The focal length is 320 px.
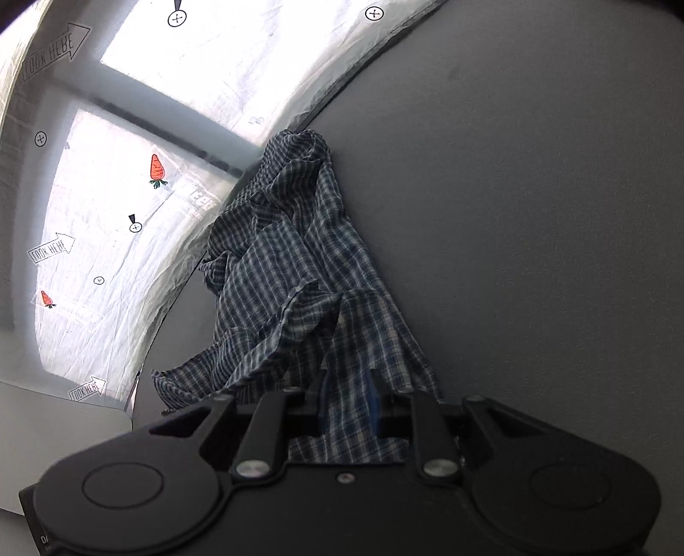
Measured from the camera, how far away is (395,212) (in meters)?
0.270

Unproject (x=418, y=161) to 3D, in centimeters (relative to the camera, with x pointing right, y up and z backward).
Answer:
(6.9, 10.6, -27.2)

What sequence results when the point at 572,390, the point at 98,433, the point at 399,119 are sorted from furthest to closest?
the point at 98,433, the point at 399,119, the point at 572,390

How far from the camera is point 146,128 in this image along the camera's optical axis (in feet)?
1.215

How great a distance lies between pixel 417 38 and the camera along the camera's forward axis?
1.155ft

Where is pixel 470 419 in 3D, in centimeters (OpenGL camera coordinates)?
(3.6, -3.9, -7.8)

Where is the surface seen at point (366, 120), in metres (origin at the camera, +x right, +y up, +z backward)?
(0.029, 0.191, -0.352)

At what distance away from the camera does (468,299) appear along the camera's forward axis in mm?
198

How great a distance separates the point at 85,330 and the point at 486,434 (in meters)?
0.875

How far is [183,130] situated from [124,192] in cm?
15.6

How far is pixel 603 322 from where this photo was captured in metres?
0.132

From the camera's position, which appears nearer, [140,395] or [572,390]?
[572,390]

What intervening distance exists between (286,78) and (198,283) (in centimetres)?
38.3

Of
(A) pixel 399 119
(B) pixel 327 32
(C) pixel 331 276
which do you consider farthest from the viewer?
(B) pixel 327 32

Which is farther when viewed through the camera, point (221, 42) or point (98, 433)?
point (98, 433)

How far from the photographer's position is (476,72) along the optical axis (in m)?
0.257

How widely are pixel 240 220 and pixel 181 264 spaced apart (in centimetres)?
26.0

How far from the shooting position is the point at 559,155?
17.8 centimetres

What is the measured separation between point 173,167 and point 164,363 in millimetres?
392

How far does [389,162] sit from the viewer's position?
0.298 meters

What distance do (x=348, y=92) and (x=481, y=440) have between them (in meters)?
0.471

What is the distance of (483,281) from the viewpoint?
195 mm

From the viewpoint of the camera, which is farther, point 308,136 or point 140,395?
point 140,395
